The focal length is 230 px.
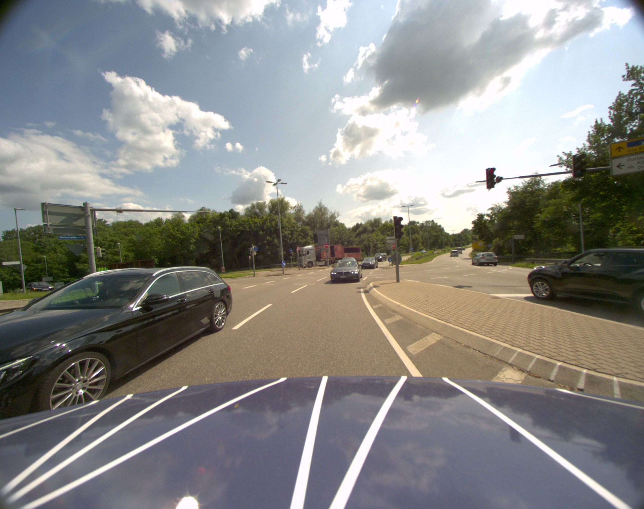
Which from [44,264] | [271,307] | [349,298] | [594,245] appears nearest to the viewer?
[271,307]

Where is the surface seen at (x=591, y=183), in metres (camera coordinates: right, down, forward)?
(18.89, -4.95, 16.21)

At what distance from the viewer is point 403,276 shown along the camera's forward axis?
17.9 m

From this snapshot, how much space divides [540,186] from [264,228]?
146 feet

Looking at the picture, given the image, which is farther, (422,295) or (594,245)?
(594,245)

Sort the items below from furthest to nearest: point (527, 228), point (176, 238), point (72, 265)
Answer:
1. point (72, 265)
2. point (176, 238)
3. point (527, 228)

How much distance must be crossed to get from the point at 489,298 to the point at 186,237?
1951 inches

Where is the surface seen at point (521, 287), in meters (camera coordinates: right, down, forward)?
(8.90, 1.49, 10.23)

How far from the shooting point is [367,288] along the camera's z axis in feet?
39.6

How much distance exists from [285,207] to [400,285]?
60027 millimetres

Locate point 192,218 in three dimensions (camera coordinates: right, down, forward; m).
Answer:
(-37.17, -10.23, 68.15)

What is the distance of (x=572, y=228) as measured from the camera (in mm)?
21025

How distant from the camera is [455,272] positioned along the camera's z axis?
63.0ft

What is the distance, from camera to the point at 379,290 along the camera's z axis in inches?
404

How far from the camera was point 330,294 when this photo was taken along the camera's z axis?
1100 centimetres

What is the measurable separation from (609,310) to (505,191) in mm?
34005

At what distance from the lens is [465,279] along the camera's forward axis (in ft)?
45.9

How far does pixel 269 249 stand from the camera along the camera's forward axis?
48648 mm

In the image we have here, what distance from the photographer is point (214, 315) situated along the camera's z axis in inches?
199

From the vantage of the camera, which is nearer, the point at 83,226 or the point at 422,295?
the point at 422,295

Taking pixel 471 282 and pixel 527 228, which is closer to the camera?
pixel 471 282

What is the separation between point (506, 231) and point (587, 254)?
1294cm

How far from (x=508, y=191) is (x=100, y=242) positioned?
282ft
